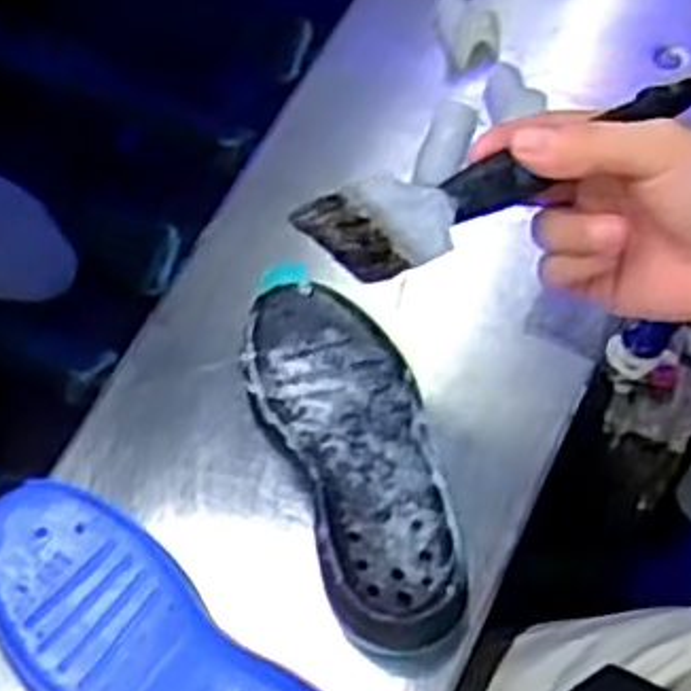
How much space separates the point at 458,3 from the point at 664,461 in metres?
0.329

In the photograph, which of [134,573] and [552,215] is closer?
[552,215]

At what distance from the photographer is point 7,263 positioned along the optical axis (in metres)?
0.742

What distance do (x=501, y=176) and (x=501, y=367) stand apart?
266mm

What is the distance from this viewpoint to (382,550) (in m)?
0.603

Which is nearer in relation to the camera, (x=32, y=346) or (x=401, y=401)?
(x=401, y=401)

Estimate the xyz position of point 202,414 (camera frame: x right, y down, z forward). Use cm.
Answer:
(-7.9, 3.8, 66.8)

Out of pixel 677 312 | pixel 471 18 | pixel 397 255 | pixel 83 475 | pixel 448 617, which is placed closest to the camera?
pixel 397 255

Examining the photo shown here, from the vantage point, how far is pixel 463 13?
826mm

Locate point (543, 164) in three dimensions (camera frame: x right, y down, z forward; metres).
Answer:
(0.068, -0.062, 0.433)

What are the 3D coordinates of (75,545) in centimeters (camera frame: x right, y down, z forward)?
(-13.4, 10.0, 59.8)

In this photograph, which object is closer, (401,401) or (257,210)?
(401,401)

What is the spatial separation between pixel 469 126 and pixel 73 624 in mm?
387

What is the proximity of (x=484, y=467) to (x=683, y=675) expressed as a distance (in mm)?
158

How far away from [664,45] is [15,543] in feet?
1.762

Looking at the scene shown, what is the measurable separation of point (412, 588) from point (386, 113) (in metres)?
0.326

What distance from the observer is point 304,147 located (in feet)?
2.473

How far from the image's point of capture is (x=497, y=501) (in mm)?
656

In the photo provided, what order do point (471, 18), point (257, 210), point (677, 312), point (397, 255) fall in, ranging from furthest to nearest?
point (471, 18) → point (257, 210) → point (677, 312) → point (397, 255)

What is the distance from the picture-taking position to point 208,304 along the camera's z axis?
2.255ft

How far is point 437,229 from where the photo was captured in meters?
0.432

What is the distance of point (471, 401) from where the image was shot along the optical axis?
0.683 metres

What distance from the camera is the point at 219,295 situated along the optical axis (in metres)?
0.689
